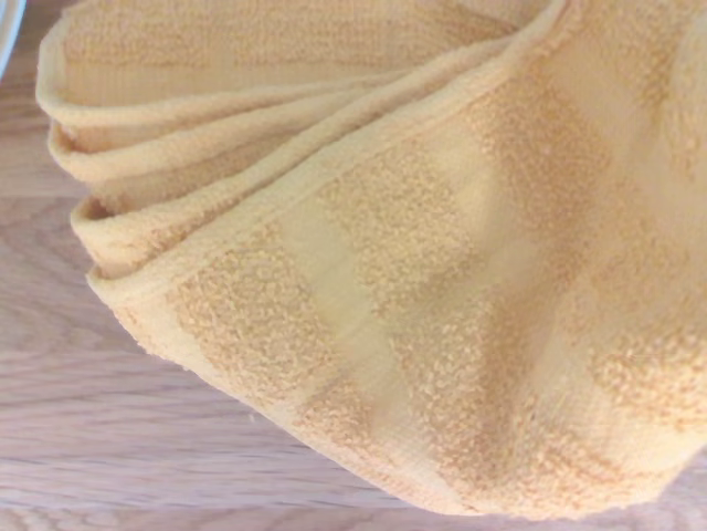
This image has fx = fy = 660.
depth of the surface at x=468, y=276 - 173 mm.
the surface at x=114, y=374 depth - 217 mm.
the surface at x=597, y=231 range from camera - 162 mm.
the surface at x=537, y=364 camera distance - 154 mm.
